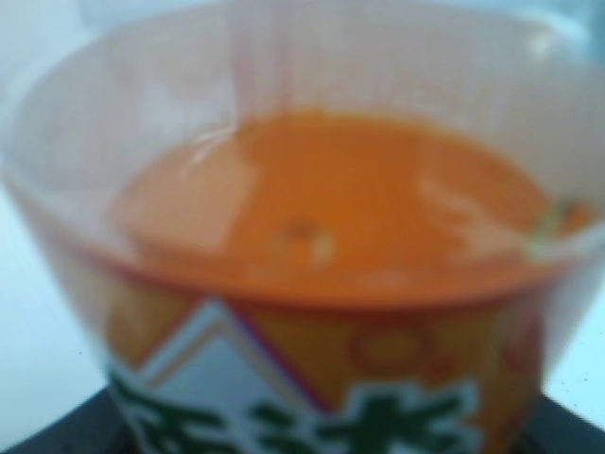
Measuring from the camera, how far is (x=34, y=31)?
502 mm

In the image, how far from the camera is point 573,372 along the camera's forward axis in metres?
0.18

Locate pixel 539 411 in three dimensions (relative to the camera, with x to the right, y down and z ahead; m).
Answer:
(0.038, 0.032, 0.076)

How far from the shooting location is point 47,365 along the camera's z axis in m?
0.20

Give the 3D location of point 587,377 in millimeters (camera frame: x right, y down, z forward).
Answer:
(108, 63, 178)

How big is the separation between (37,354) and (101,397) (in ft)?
0.49

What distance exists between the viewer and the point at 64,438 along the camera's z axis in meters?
0.07

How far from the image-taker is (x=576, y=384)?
0.18m

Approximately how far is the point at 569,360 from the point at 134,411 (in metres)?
0.17

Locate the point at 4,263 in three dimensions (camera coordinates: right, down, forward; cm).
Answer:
(-15.4, 2.7, 24.3)

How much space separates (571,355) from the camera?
18.8cm

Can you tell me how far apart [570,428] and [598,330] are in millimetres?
150

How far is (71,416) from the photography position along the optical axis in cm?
7.6

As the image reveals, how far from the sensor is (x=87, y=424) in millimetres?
73

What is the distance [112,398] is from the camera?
8.2 cm
